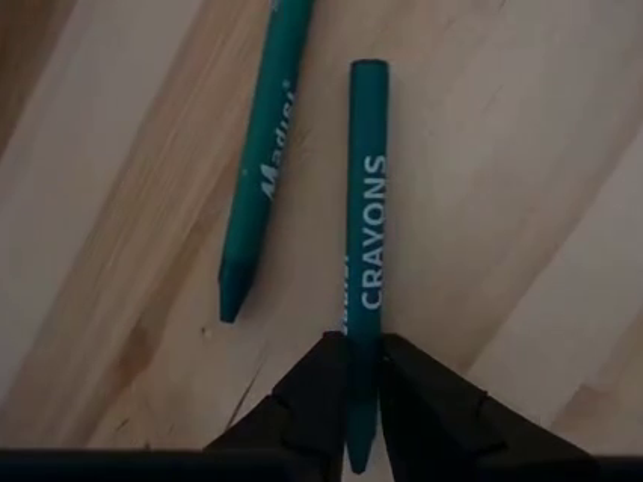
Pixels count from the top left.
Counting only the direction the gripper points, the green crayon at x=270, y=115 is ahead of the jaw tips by 0.6 cm.
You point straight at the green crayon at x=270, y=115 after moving 2.1 cm to the left and 5.2 cm up.
